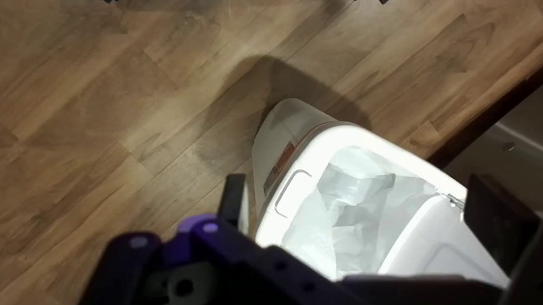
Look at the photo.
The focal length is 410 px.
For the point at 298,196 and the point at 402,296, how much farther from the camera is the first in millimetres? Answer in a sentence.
The depth of the point at 298,196 exceeds that of the point at 402,296 by 608 mm.
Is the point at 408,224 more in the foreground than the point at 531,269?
nope
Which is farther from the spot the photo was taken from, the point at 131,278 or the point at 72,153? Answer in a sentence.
Looking at the point at 131,278 and the point at 72,153, the one further back is the point at 72,153.
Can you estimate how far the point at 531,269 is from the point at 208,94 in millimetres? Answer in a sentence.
As the crow flies, the point at 208,94 to the point at 531,269 is 1153 mm.
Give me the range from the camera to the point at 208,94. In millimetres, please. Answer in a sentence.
Relative to the camera, the point at 208,94 sits at a depth of 1199 mm.
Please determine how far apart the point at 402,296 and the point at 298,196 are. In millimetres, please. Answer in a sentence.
The distance of the point at 402,296 from the point at 298,196 is about 610 mm.
